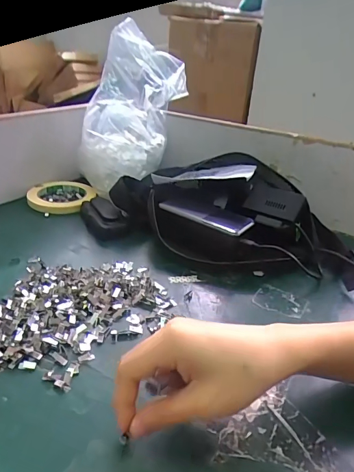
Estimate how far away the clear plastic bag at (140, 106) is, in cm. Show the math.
Endpoints: (151, 43), (101, 194)
Real size: about 26.0 cm
Size in pixels = sqrt((151 - 101)^2 + (194 - 43)^2) = 159 px
Focal length: about 390 px
Distance = focal length * real size / size in pixels = 390 * 26.0 / 159 = 63.8 cm
